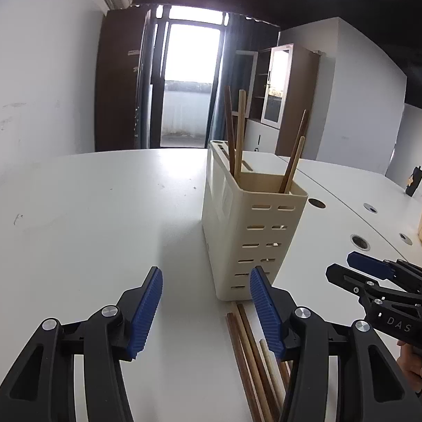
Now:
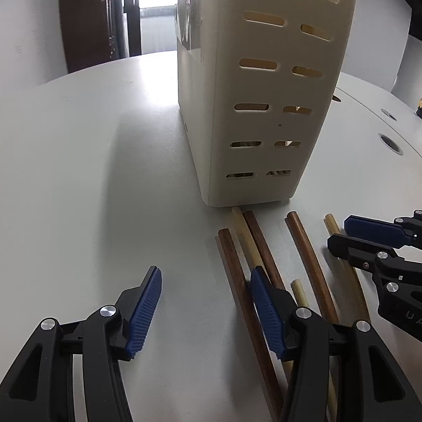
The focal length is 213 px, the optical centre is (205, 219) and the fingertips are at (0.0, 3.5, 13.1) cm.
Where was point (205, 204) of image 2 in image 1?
[217, 298]
